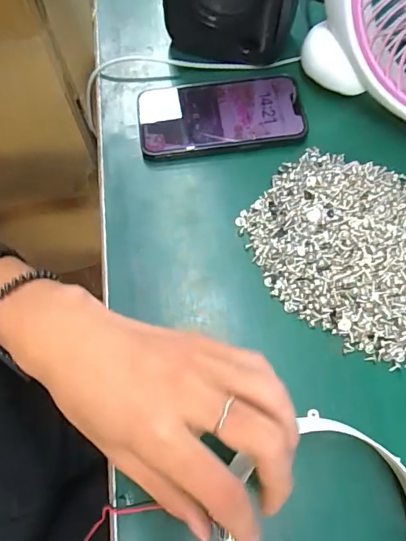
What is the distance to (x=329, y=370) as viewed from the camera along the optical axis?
33.4 cm

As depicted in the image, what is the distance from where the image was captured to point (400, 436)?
318 mm

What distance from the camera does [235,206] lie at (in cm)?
37.8

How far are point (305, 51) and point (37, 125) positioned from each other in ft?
0.862

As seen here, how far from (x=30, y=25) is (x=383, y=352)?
0.360 m

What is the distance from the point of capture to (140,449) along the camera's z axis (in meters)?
0.213

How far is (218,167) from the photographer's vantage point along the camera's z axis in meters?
0.391

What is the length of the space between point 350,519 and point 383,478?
0.034m

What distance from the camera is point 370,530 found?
288 mm

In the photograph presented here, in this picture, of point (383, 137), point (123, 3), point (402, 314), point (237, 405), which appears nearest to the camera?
point (237, 405)

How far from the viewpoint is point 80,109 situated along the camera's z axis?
452 millimetres

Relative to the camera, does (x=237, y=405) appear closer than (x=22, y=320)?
Yes

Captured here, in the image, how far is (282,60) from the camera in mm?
424

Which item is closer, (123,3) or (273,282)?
(273,282)

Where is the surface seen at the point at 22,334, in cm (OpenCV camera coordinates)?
(-10.3, 3.7, 26.0)

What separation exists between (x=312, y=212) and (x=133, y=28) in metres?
0.268

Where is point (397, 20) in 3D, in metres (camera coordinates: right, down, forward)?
(0.142, -0.183, 0.326)

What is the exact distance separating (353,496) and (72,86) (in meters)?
0.408

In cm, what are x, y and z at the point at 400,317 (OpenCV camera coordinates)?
(14.4, 3.4, 32.7)

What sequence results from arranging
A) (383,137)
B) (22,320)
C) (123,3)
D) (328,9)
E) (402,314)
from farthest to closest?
(123,3) > (383,137) > (328,9) > (402,314) > (22,320)

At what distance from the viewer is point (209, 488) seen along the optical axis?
0.209 metres

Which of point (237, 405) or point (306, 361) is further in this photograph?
point (306, 361)

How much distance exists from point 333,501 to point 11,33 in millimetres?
410
